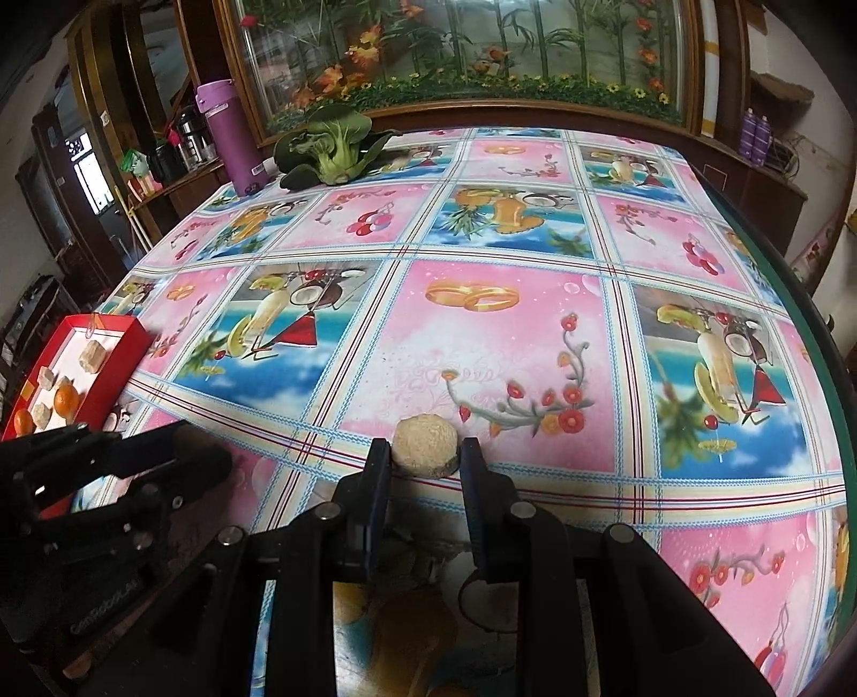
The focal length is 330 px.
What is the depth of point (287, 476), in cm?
12.8
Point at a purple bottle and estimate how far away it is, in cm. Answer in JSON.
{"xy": [233, 148], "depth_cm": 36.6}
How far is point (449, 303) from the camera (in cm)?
18.2
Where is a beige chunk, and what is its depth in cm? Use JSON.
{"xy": [427, 439], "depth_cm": 11.7}
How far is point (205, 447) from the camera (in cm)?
11.5
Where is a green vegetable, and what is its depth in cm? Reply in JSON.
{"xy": [337, 143], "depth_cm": 31.1}
